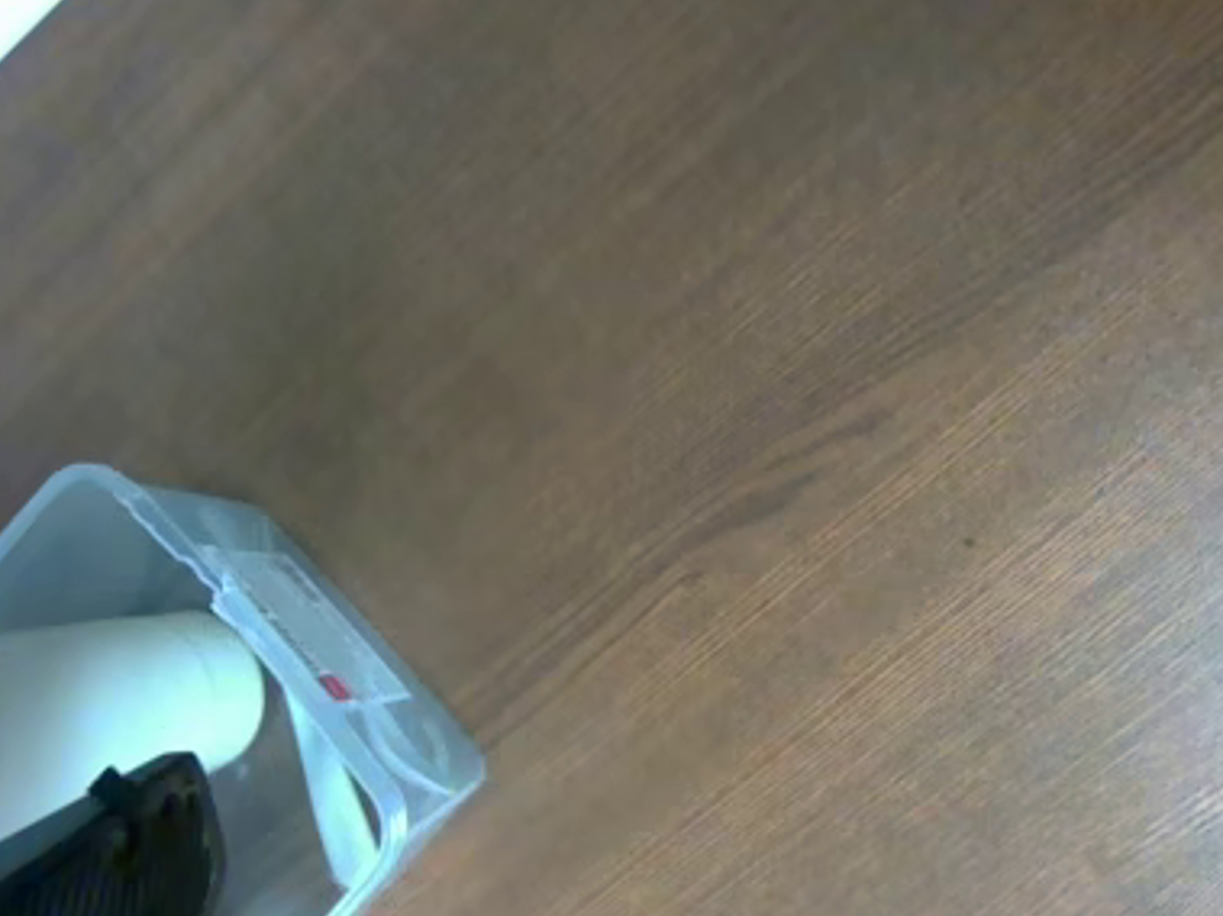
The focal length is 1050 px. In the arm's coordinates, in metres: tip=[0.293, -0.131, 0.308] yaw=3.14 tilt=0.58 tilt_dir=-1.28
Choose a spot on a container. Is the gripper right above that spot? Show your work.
Container: pixel (314, 785)
Going straight down, the gripper lands at: (878, 619)
Error right in the image: about -0.232 m
Error up in the image: about -0.072 m
Image right, in the arm's axes = (cos(yaw), sin(yaw)) = (cos(3.14), sin(3.14)) = (-1.000, 0.002)
Image up, in the arm's axes = (-sin(yaw), cos(yaw)) = (-0.002, -1.000)
Move = error right * image right + error up * image up = -0.232 * (-1.000, 0.002) + (-0.072) * (-0.002, -1.000) = (0.232, 0.072) m
New position = tip + move = (0.293, -0.131) + (0.232, 0.072) = (0.525, -0.059) m
Distance to move = sqrt(0.232^2 + 0.072^2) = 0.243 m
Lined up (within 0.02 m)? 0.243 >= 0.02, so no
